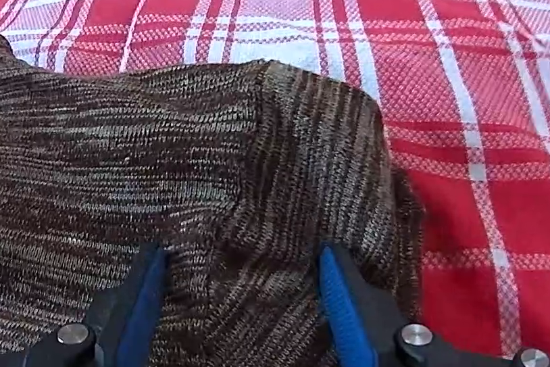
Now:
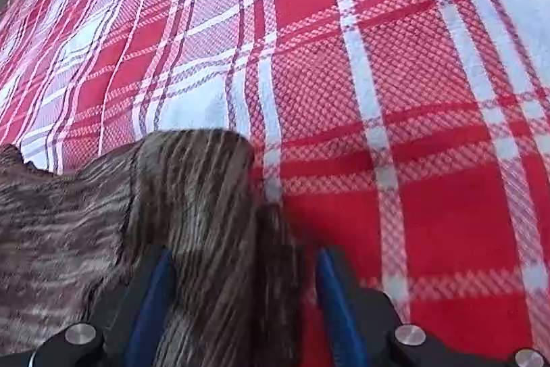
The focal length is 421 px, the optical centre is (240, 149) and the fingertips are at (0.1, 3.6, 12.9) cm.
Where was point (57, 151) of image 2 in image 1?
[55, 58]
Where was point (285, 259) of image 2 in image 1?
[416, 218]
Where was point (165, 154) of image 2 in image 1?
[297, 87]
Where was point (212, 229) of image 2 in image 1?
[351, 172]
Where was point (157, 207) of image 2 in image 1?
[283, 138]
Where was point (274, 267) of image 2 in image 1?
[407, 217]
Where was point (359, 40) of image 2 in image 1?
[453, 58]
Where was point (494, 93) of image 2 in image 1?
out of view
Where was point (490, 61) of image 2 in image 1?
[547, 109]
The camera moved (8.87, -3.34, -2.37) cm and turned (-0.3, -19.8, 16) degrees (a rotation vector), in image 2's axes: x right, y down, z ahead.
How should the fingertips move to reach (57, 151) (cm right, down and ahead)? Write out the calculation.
Match in image 1: (55, 58)
Lens distortion: large, but it mostly cancels out here
Corrected for the turn = (55, 58) rotated by (0.3, 19.8, -16) degrees = (193, 95)
Parallax in x = 193 - 57 = 136 px
Pixels from centre = 193 - 240 = -47 px
Depth = (focal length · move right - pixels from centre · move ahead) / parallax = (421 · 8.87 - (-47) · (-2.37)) / 136 = (3734.27 - 111.39) / 136 = 3622.88 / 136 = 26.6 cm
Right of the camera ≈ -12.4 cm
Down from the camera ≈ 0.1 cm
From the fingertips = (right, down, depth) - fingertips = (-12.4, 0.1, 26.6) - (0.1, 3.6, 12.9) = (-12.5, -3.5, 13.7) cm
Between the fingers? no
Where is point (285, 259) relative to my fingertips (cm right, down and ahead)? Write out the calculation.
Match in image 1: (416, 218)
Lens distortion: large, but it mostly cancels out here
Corrected for the turn = (416, 218) rotated by (0.3, 19.8, -16) degrees = (640, 145)
Parallax in x = 640 - 285 = 355 px
Pixels from centre = 640 - 240 = 400 px
Depth = (focal length · move right - pixels from centre · move ahead) / parallax = (421 · 8.87 - 400 · (-2.37)) / 355 = (3734.27 - (-948)) / 355 = 4682.27 / 355 = 13.2 cm
Right of the camera ≈ 1.4 cm
Down from the camera ≈ 3.6 cm
From the fingertips = (right, down, depth) - fingertips = (1.4, 3.6, 13.2) - (0.1, 3.6, 12.9) = (1.3, 0.0, 0.3) cm
Between the fingers? yes
